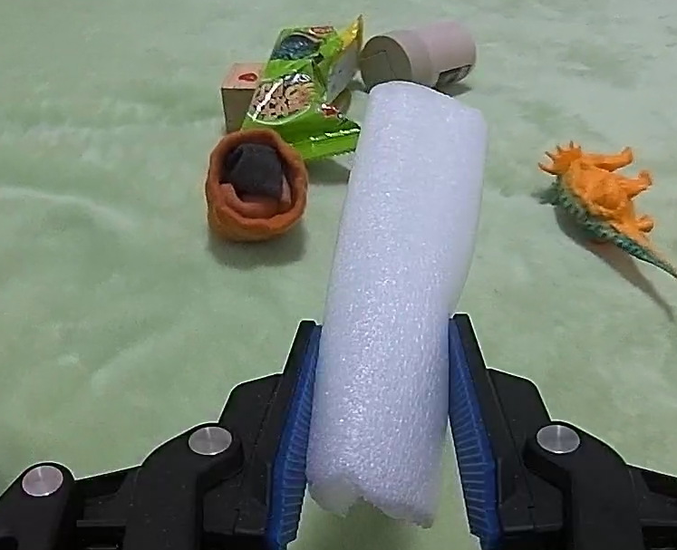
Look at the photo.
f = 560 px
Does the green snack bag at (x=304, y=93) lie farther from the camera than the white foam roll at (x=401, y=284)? Yep.
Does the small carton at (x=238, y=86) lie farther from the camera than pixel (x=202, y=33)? Nope.
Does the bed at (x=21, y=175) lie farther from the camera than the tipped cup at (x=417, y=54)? Nope.
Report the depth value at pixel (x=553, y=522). 6.5 centimeters.
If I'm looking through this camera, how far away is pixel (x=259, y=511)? 7.1 centimeters.
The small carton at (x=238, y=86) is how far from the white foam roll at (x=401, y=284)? 24.2 centimeters.
